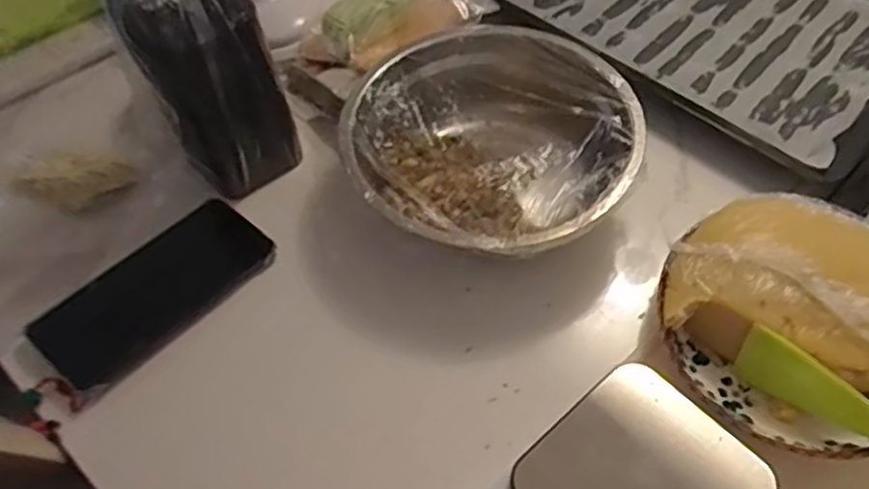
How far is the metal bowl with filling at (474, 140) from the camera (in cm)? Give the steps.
Opposite edges: (338, 140), (646, 140)
Physical size: about 23.3 cm
Apparent size = 646 - 338 = 308 px
Focal length: about 680 px
Depth = focal length * physical size / apparent size = 680 * 23.3 / 308 = 51.4 cm
